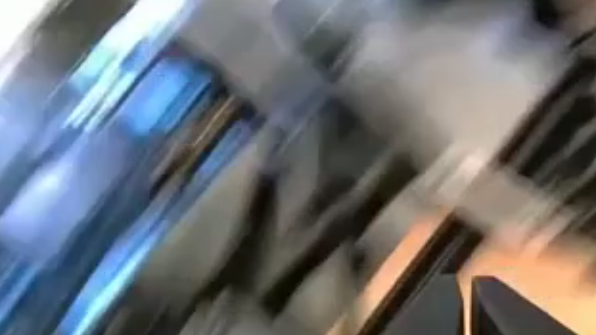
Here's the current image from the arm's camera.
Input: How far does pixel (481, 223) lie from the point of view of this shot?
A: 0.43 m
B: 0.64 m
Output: B
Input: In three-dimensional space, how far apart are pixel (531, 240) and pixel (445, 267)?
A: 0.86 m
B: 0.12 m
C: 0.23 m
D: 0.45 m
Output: B
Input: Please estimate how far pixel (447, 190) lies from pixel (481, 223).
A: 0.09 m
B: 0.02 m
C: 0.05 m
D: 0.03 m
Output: C
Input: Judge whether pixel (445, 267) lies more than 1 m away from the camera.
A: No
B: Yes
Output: A
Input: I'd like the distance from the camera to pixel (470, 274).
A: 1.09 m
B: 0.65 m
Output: B
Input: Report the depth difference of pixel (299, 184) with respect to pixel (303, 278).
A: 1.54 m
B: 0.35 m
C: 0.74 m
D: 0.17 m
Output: D
